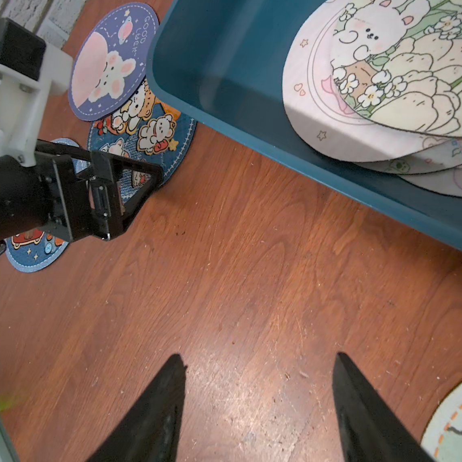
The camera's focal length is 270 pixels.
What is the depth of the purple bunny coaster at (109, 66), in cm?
38.3
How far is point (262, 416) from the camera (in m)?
0.215
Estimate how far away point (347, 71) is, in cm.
22.4
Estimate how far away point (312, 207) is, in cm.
23.0
